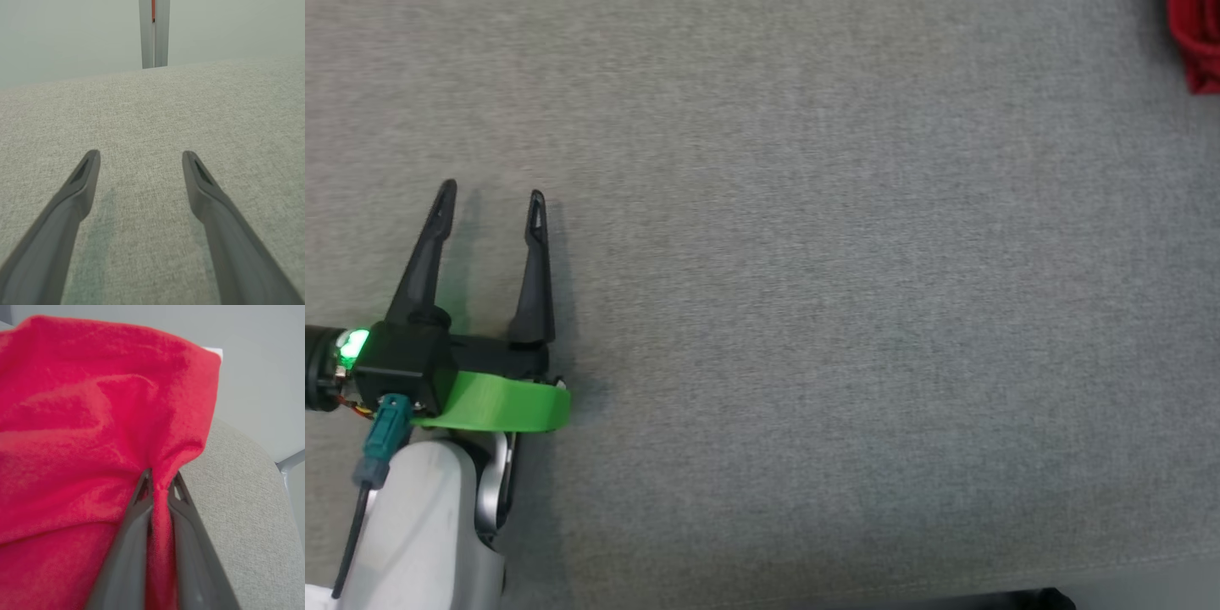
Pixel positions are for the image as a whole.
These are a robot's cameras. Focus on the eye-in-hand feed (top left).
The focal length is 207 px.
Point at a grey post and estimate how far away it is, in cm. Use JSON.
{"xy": [154, 33], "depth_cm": 55.0}
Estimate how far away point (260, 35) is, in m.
0.60
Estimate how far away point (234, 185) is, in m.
0.12
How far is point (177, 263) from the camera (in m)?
0.09
